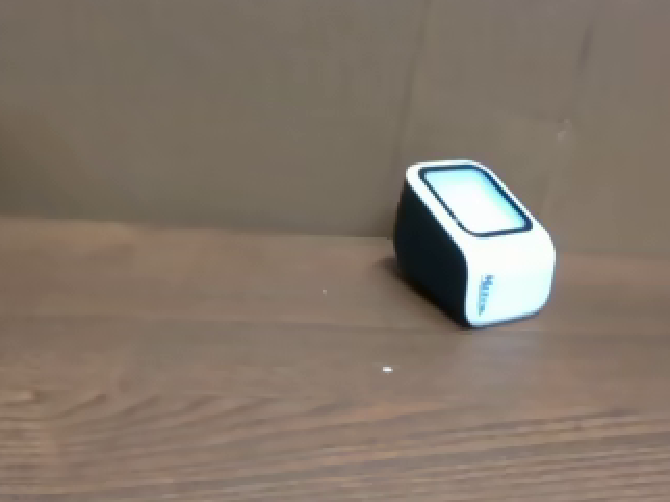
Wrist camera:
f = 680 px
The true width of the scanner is 14.2 centimeters.
